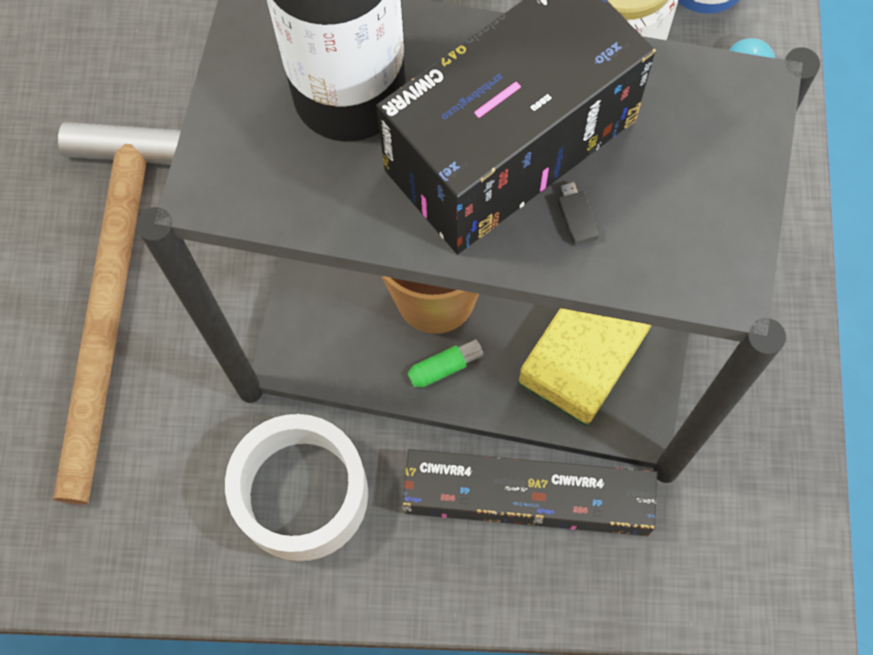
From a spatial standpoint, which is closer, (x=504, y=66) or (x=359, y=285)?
(x=504, y=66)

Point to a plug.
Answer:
[444, 364]

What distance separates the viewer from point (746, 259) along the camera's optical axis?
2.158 ft

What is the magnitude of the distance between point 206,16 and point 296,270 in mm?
244

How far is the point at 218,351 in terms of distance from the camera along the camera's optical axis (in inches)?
33.54

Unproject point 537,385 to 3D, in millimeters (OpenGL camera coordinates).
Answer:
(72, -41, -933)

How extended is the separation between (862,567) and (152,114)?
1.038 metres

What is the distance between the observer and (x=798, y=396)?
0.974 meters

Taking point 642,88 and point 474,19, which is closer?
point 642,88

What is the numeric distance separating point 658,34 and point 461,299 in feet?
0.898

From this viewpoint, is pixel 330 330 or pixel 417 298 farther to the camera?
pixel 330 330

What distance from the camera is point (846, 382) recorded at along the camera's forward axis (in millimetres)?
1674

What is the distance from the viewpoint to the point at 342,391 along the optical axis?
3.161 feet

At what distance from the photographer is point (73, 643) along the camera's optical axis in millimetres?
1588

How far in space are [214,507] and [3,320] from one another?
222 millimetres

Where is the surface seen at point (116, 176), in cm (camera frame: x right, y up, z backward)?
(-24.6, 11.7, -101.0)

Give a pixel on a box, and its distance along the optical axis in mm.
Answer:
(512, 112), 603 mm

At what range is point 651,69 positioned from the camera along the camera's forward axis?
0.691 meters

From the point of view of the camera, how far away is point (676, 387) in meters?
0.961
